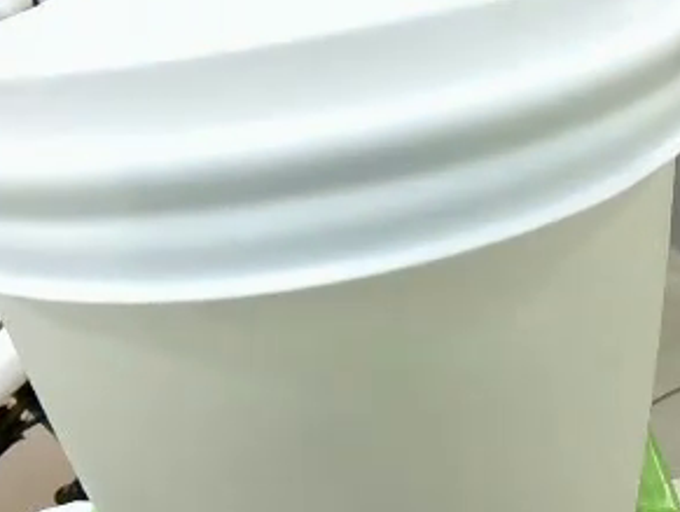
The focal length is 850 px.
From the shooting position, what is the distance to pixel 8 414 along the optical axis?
1.534 ft

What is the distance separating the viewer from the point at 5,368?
426 mm

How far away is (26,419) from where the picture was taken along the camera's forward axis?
47.7 centimetres

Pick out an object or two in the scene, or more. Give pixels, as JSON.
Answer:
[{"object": "white plastic lid", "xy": [314, 92]}]

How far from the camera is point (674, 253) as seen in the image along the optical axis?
2579mm

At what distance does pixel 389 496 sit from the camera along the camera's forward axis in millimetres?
76
